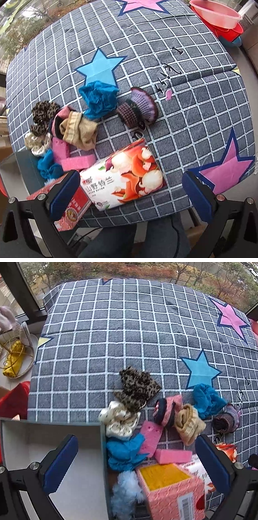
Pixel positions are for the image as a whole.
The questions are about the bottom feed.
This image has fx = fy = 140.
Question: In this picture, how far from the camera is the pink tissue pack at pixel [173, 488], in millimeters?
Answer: about 140 millimeters

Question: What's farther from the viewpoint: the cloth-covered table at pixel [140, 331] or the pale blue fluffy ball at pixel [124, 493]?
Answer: the cloth-covered table

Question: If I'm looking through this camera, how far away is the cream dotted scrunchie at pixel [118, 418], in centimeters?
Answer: about 24.7 centimeters

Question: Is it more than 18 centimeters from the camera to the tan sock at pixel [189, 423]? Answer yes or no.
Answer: yes

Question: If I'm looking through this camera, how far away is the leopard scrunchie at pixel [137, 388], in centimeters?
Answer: about 26.5 centimeters

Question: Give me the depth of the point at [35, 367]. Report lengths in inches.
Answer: about 11.4 inches

